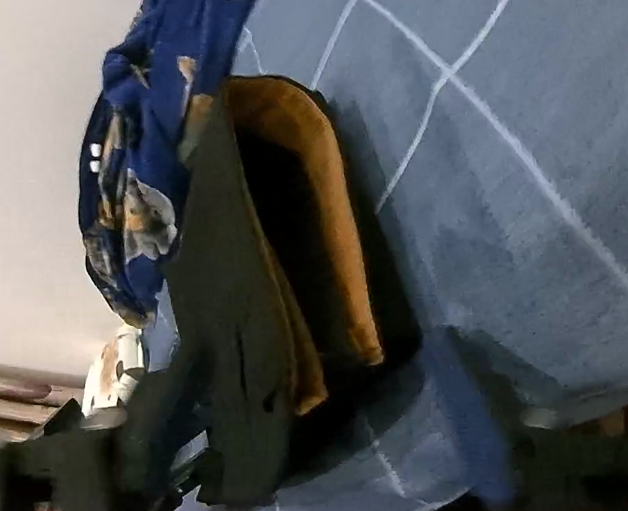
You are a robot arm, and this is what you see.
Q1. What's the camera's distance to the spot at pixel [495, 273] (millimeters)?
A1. 123 mm.

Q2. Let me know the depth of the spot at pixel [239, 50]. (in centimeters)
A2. 45.4 cm.

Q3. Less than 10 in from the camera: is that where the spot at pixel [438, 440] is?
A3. Yes.

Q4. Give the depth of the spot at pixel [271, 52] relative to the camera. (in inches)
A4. 13.7 in.

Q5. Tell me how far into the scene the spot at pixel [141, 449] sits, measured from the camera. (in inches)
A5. 2.9 in.

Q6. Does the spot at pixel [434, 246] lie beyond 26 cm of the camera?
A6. No.

